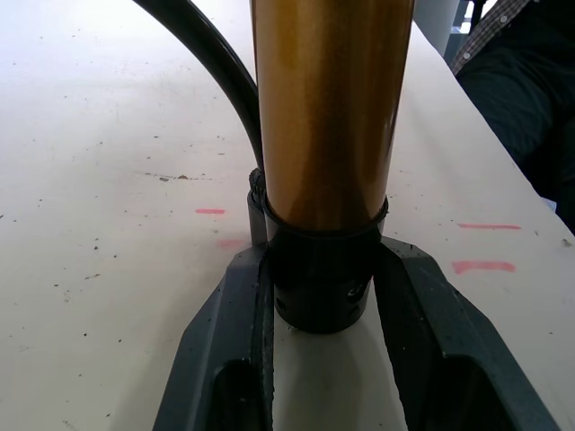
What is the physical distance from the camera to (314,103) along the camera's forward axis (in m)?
0.062

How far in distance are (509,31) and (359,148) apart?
0.916m

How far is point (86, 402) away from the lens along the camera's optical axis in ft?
0.285

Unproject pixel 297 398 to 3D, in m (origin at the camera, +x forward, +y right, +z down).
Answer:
(0.090, 0.003, 0.047)

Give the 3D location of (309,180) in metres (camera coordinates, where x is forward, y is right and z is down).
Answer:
(0.069, 0.004, -0.007)

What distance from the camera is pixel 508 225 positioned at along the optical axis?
130 mm

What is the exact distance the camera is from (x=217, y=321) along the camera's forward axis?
0.211ft

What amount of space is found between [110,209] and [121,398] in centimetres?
7.1

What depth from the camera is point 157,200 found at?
0.137 metres

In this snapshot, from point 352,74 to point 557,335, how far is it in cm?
9.6

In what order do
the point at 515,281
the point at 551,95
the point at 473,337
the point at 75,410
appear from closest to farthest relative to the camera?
the point at 473,337, the point at 75,410, the point at 515,281, the point at 551,95

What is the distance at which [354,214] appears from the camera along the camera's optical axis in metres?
0.074

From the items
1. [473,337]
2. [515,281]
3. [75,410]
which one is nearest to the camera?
[473,337]

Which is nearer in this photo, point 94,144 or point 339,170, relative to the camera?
point 339,170

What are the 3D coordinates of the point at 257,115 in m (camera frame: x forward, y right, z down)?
(0.082, -0.007, -0.023)

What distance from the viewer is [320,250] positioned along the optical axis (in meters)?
0.078

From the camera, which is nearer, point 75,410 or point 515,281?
point 75,410

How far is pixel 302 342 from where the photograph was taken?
0.099 m

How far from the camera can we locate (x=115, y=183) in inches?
5.68

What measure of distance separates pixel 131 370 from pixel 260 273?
4.8 cm

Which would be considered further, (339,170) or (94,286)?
(94,286)

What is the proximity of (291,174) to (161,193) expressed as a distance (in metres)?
0.085

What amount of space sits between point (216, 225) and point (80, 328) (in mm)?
52
